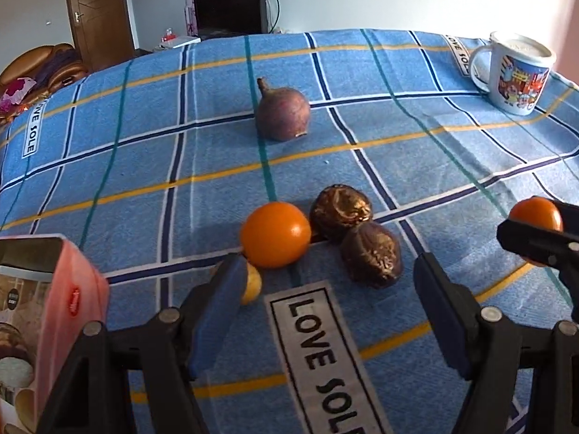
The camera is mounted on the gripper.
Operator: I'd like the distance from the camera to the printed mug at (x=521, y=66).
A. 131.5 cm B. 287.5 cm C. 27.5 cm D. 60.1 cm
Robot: C.
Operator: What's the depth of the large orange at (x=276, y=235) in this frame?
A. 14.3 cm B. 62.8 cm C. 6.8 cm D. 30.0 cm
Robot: A.
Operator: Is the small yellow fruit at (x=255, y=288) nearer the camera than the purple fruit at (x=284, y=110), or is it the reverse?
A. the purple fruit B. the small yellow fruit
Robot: B.
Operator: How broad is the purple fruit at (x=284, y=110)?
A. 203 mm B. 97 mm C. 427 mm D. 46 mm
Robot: D.
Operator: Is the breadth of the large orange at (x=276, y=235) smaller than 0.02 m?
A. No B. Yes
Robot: A.
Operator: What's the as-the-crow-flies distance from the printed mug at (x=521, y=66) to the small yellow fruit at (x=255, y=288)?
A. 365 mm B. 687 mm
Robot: A.
